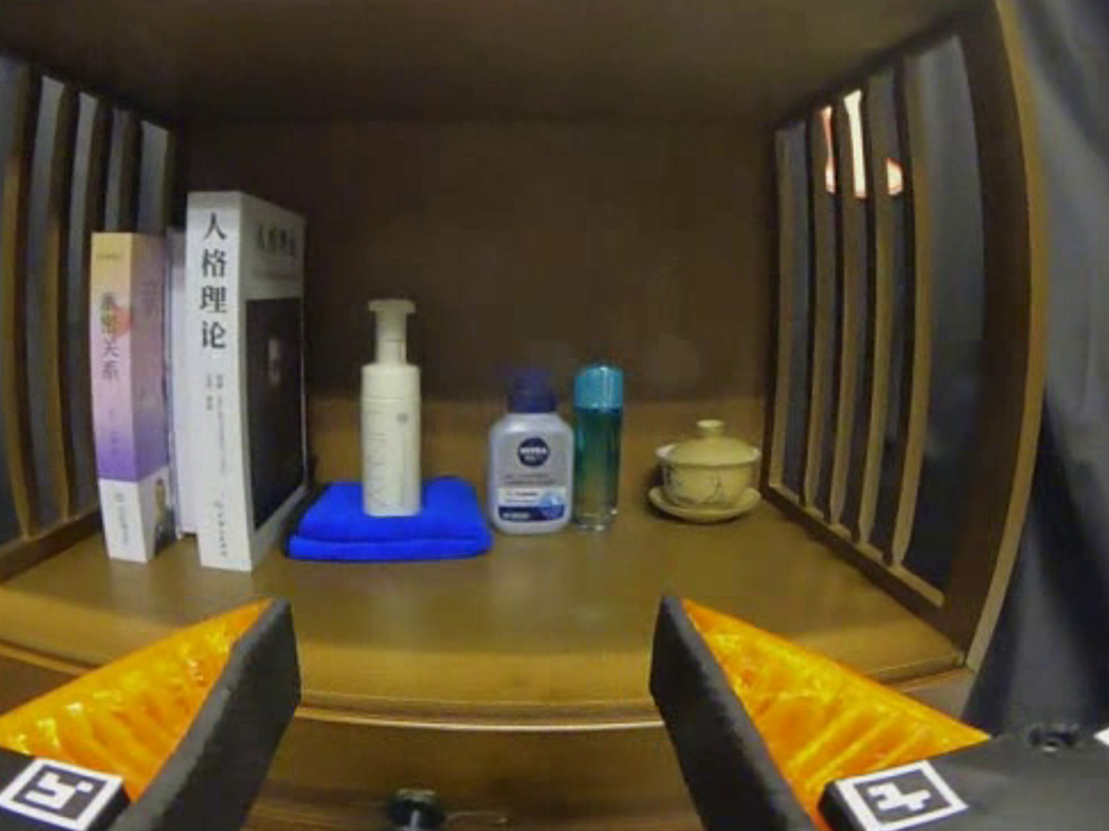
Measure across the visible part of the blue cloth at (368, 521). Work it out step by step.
True span ≈ 12.5 cm
Edges: (296, 525), (483, 516)
Span in pixels = sqrt((483 - 296)^2 + (525 - 516)^2) = 187 px
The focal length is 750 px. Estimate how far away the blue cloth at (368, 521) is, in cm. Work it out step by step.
Distance = focal length * true span / span in pixels = 750 * 12.5 / 187 = 50.1 cm
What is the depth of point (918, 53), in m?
0.376
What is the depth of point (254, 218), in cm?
45.2
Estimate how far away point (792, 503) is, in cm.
53.6
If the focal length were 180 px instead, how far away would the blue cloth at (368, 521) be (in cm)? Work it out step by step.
Distance = focal length * true span / span in pixels = 180 * 12.5 / 187 = 12.0 cm
